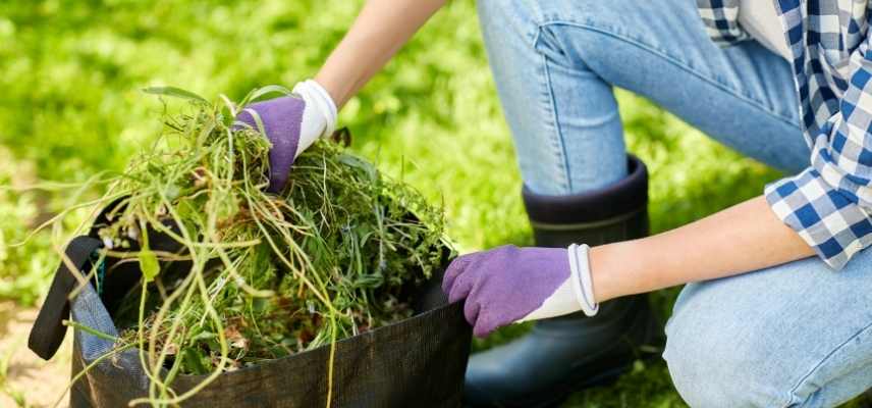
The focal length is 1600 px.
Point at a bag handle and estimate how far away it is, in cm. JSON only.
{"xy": [59, 300], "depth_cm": 189.0}
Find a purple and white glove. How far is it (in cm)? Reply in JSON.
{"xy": [520, 285], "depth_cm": 184.4}
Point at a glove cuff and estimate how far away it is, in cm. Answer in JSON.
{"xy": [582, 278], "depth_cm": 184.1}
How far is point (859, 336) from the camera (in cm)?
180.4
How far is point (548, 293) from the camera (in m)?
1.844
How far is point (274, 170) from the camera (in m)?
1.875
